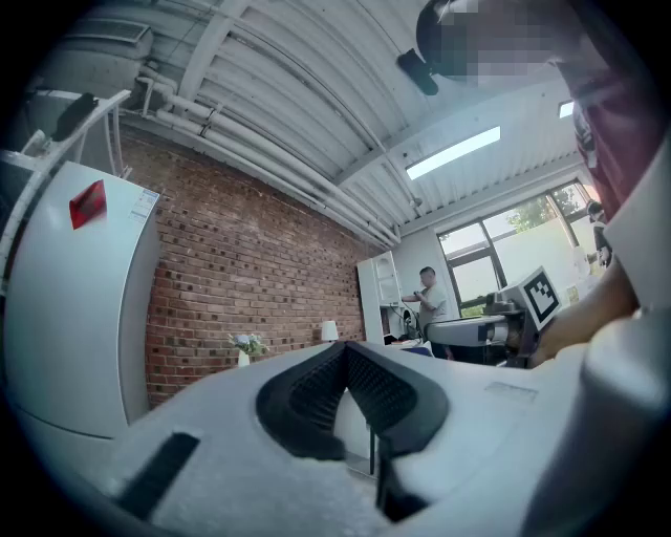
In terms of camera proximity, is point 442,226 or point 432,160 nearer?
point 432,160

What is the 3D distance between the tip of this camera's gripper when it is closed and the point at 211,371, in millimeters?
1217

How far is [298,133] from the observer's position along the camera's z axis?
137.0 centimetres

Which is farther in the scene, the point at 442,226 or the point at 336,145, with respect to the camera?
the point at 442,226

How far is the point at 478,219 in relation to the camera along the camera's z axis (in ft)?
8.399

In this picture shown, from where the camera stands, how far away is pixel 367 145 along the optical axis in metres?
1.589

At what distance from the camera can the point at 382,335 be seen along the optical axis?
5.953 ft

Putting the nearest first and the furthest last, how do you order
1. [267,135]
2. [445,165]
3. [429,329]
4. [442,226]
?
[429,329]
[267,135]
[445,165]
[442,226]

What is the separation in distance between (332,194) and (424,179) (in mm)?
1452

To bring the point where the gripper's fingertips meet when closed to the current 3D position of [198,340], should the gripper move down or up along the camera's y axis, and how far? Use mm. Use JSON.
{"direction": "down", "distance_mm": 420}

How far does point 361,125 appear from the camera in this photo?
50.96 inches

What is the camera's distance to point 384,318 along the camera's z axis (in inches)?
86.41

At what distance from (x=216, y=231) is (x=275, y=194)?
0.799 m

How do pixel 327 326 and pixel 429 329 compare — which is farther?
pixel 327 326

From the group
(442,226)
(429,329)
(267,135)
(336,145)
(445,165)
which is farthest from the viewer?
(442,226)

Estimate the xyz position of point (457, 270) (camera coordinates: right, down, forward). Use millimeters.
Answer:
(2338, 83, 2729)

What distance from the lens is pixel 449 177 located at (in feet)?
6.645

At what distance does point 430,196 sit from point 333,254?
2.023 metres

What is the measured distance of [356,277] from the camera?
2.325m

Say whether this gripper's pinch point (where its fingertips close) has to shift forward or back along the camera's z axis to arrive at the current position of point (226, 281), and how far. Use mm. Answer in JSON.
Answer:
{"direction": "forward", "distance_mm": 902}

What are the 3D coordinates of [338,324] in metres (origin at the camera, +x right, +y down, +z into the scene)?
(-0.020, 0.673, 1.747)

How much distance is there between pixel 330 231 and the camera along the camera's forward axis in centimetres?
217.8

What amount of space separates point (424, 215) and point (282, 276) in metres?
2.938

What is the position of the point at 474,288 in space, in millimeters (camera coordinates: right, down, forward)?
(2564, 441, 2476)

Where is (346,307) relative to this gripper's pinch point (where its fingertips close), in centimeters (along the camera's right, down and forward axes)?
(7.6, 47.4, 183.9)

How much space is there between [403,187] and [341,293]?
1868 mm

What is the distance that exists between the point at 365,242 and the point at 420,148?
1.758 meters
